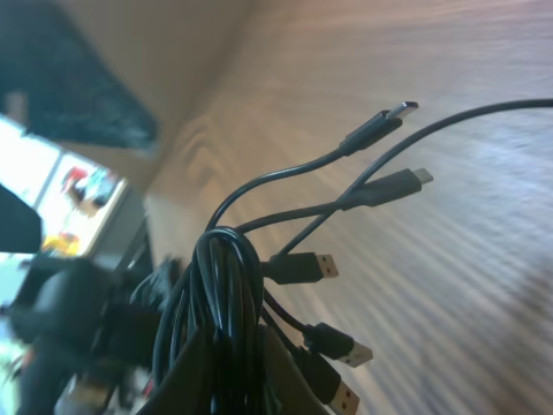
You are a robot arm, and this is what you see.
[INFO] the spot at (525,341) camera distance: 7 in.
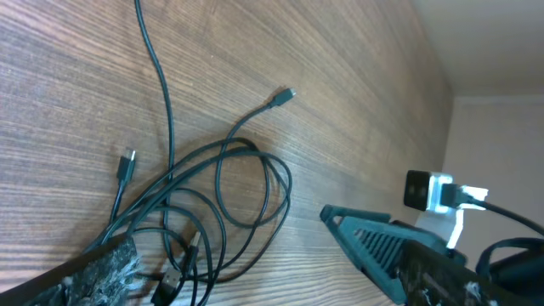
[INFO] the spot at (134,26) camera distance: 8 in.
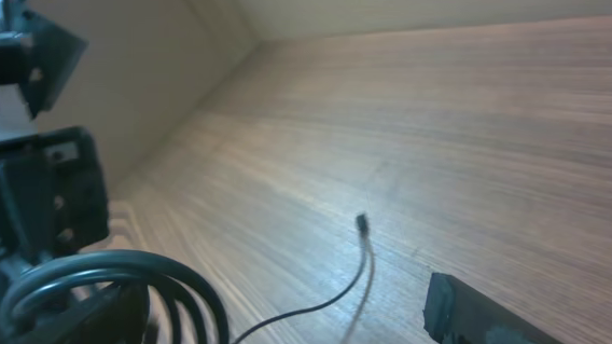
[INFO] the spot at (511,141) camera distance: 15 in.
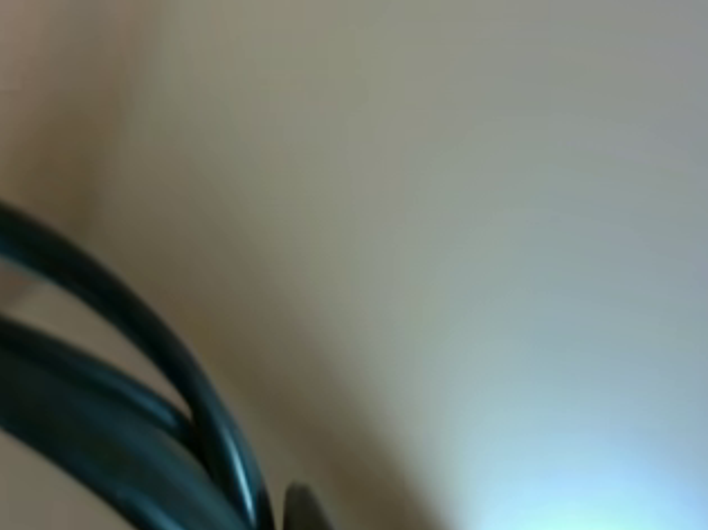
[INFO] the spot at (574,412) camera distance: 27 in.
